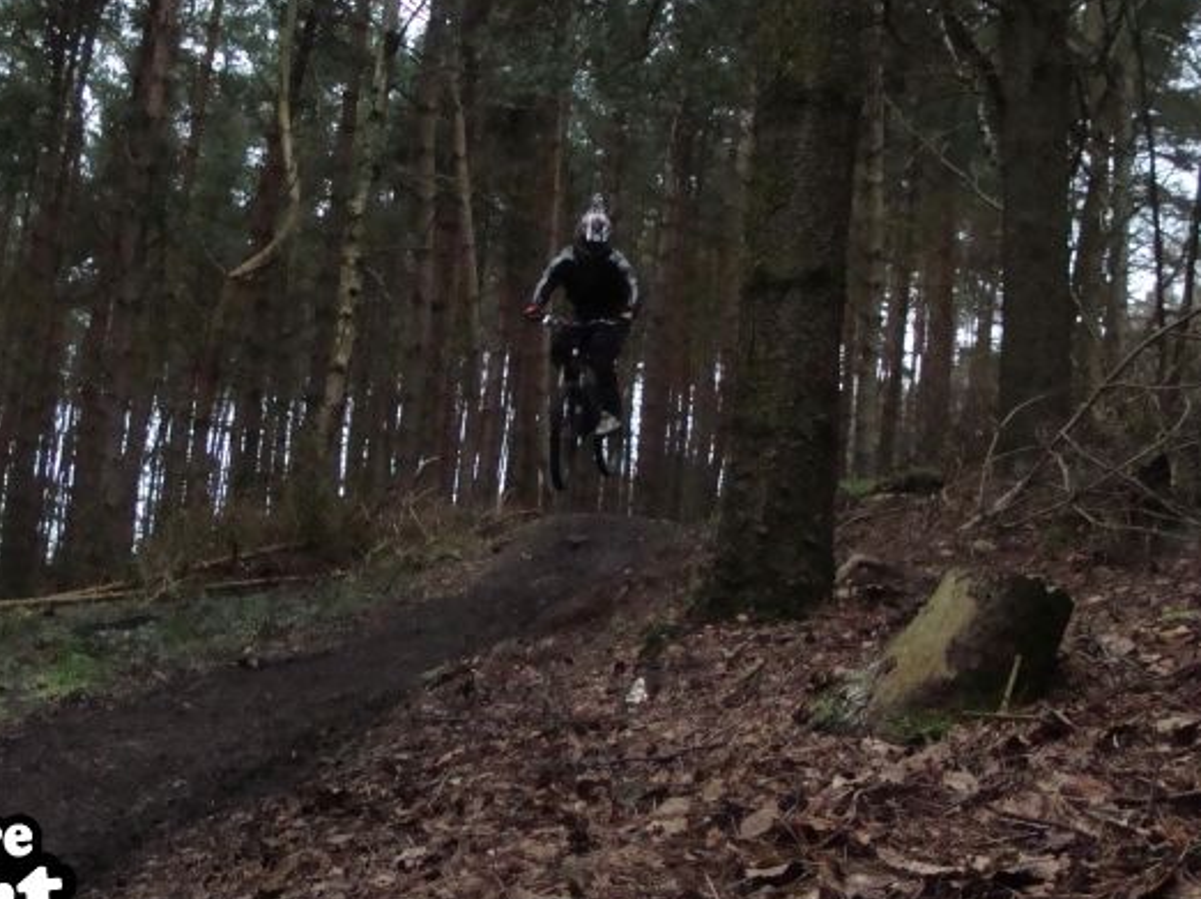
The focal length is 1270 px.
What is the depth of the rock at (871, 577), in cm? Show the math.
Edge pixels: (835, 574), (908, 582)
Physical size ≈ 34.6 cm
Size in the image = √((908 - 835)² + (582 - 574)²) = 73 px
Distance = focal length × physical size / size in the image = 1270 × 34.6 / 73 = 601.9 cm
